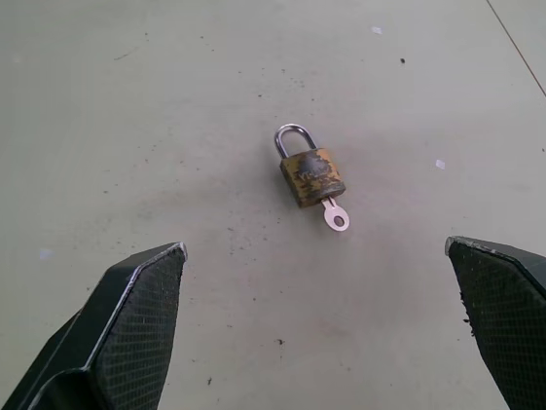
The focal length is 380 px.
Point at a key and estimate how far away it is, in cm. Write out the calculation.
Pixel: (336, 215)
Endpoints: (334, 199), (338, 231)
Apparent span = √((338 − 334)² + (231 − 199)²) = 32 px
Physical span ≈ 1.5 cm
Depth = focal length × physical span ÷ apparent span = 380 × 1.5 ÷ 32 = 17.8 cm
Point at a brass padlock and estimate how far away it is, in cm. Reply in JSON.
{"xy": [311, 176], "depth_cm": 17.4}
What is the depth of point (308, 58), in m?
0.212
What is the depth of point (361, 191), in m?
0.183
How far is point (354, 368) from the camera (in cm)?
14.9
